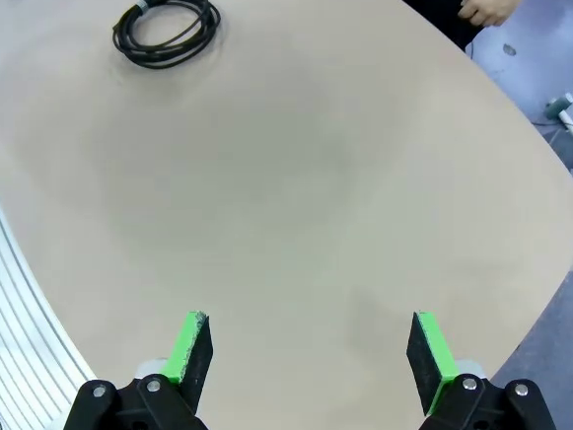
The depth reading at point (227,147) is 375mm.
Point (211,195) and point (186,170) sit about 41mm from each other.
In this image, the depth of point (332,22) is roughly 416mm.
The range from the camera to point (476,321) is 332mm.
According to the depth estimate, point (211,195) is 363mm from the camera.
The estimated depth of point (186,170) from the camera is 369mm.
